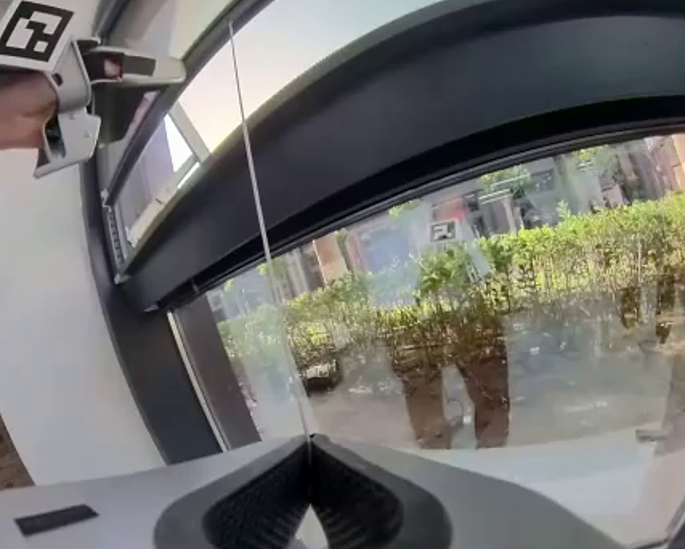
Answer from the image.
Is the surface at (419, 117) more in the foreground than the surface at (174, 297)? yes
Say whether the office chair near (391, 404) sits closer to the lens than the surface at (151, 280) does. office chair not found
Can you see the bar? yes
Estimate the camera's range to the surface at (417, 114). 13.9 centimeters
